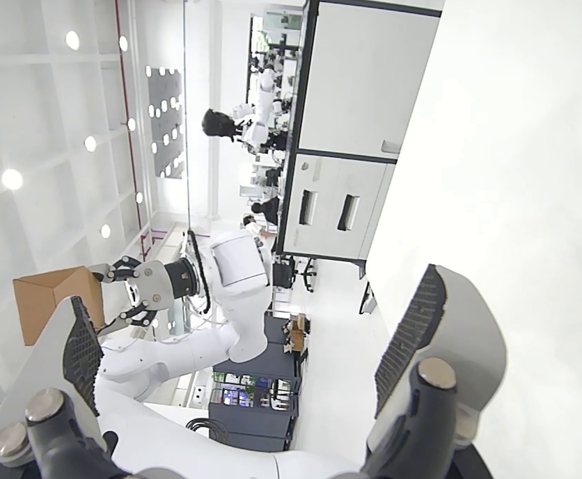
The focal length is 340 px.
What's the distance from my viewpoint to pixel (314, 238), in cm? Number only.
117.8
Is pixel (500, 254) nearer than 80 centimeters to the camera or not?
yes
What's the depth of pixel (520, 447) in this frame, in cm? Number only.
30.6
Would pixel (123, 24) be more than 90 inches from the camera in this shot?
yes
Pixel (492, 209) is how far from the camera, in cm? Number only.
42.3
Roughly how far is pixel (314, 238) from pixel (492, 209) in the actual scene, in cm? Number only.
77.6
